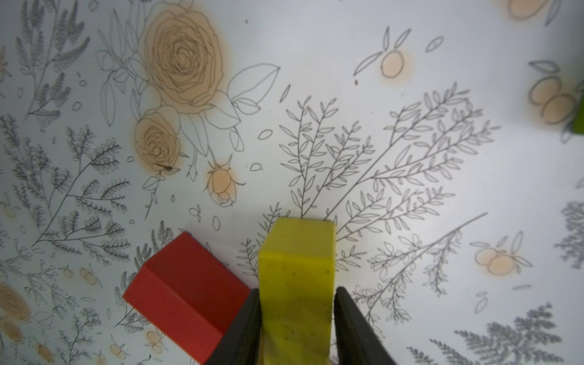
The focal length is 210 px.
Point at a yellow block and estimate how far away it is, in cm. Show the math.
Position in the image: (298, 253)
Endpoints: (259, 290), (333, 292)
Apparent size = sqrt((333 - 259)^2 + (292 - 290)^2) = 74 px
True size: about 2.9 cm
Distance = focal length * true size / apparent size = 210 * 2.9 / 74 = 8.2 cm
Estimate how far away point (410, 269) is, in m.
0.099
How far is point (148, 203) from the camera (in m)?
0.118
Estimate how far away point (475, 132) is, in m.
0.078
